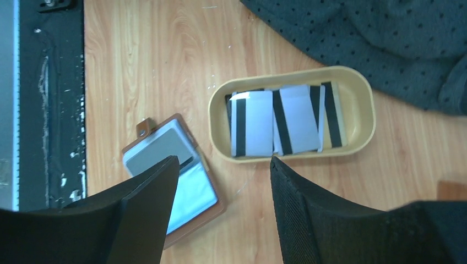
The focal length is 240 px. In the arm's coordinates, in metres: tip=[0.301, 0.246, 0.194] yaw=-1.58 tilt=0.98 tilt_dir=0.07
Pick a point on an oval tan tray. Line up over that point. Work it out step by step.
Oval tan tray: pixel (356, 94)
Spot straight below the gripper: (241, 158)
Gap right in the picture: about 0.145 m
Gap up in the picture: about 0.080 m
Picture right, in the arm's axes = (cos(yaw), sin(yaw)) = (cos(-1.58), sin(-1.58)) = (-0.009, -1.000)
Picture up, in the arm's axes = (-sin(yaw), cos(yaw)) = (1.000, -0.009)
Move = gap right * picture right + gap up * picture up = 0.145 * (-0.009, -1.000) + 0.080 * (1.000, -0.009) = (0.079, -0.146) m
Target = tip + move = (0.301, 0.246) + (0.079, -0.146) = (0.380, 0.100) m
Distance to move = sqrt(0.079^2 + (-0.146)^2) = 0.166 m
Lined up already (within 0.02 m)? 0.166 >= 0.02, so no
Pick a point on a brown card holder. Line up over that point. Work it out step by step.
Brown card holder: pixel (146, 127)
Spot straight below the gripper: (241, 158)
Gap right in the picture: about -0.132 m
Gap up in the picture: about 0.043 m
Picture right, in the arm's axes = (cos(yaw), sin(yaw)) = (cos(-1.58), sin(-1.58)) = (-0.009, -1.000)
Picture up, in the arm's axes = (-sin(yaw), cos(yaw)) = (1.000, -0.009)
Move = gap right * picture right + gap up * picture up = -0.132 * (-0.009, -1.000) + 0.043 * (1.000, -0.009) = (0.044, 0.132) m
Target = tip + move = (0.301, 0.246) + (0.044, 0.132) = (0.345, 0.378) m
Distance to move = sqrt(0.044^2 + 0.132^2) = 0.139 m
Lined up already (within 0.02 m)? 0.139 >= 0.02, so no
